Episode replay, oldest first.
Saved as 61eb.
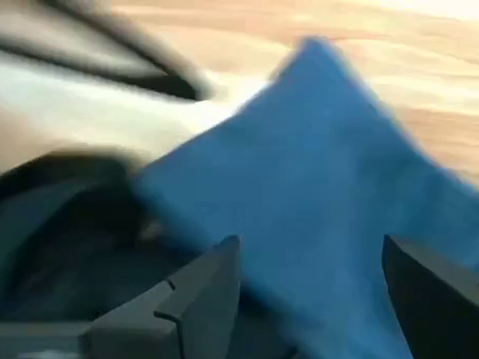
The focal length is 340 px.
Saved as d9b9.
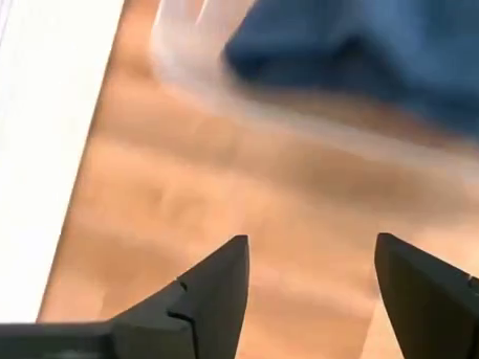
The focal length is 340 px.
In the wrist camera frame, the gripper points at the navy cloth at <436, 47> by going up.
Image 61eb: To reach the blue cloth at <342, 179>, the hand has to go right.
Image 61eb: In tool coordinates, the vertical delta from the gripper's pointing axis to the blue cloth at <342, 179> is 6mm up.
